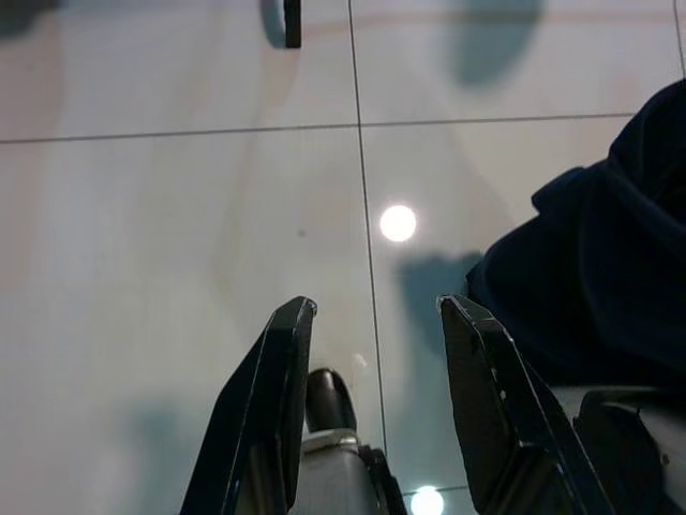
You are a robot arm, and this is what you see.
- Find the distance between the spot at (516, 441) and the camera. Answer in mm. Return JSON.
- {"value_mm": 67}
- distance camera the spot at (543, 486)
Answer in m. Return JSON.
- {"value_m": 0.064}
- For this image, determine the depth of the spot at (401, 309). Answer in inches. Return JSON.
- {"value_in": 26.1}
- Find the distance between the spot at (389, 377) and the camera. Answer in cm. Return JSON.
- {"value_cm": 66.1}
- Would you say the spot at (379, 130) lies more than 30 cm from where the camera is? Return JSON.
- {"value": true}
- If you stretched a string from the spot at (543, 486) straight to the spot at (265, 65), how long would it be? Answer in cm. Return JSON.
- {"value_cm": 70.9}
